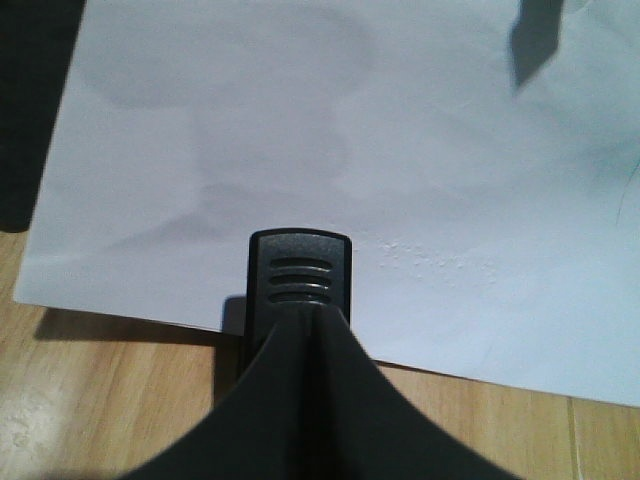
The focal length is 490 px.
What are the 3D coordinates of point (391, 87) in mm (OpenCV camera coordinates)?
(52, -82, 308)

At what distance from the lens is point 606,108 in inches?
12.67

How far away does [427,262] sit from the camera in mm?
249

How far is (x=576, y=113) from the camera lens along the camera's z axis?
317mm

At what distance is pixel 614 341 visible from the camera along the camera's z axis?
0.240 m

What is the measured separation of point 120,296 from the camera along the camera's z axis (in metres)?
0.220

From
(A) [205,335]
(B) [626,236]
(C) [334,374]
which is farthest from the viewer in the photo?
(B) [626,236]

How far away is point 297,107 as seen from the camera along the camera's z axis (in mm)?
290

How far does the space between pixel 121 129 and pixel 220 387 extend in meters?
0.145

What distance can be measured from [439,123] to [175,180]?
0.158 m

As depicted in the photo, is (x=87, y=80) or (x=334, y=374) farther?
(x=87, y=80)

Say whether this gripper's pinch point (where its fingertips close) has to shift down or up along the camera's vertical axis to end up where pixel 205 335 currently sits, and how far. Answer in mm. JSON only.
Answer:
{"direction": "down", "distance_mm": 21}

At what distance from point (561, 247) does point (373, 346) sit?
118mm

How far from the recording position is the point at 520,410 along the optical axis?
0.718 ft

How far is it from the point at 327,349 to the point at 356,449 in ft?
0.103

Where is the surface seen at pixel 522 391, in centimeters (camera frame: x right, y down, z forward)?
(9.6, 7.7, 22.4)

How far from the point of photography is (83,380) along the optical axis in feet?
0.665

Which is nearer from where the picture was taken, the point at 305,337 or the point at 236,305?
the point at 305,337

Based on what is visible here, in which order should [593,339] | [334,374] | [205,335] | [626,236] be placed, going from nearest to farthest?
1. [334,374]
2. [205,335]
3. [593,339]
4. [626,236]

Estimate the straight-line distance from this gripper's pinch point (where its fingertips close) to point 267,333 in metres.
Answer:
0.012

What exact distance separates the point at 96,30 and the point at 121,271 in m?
0.158

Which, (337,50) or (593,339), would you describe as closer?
(593,339)

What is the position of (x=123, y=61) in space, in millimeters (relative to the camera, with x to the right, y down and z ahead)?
(-107, -92, 288)

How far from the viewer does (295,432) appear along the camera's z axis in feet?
0.224

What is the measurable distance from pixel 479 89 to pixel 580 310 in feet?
0.492

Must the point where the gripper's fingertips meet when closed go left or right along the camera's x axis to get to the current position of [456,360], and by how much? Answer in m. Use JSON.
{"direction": "right", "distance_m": 0.067}

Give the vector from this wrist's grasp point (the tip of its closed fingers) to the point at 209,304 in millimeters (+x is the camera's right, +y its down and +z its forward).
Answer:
(-45, 8, 103)
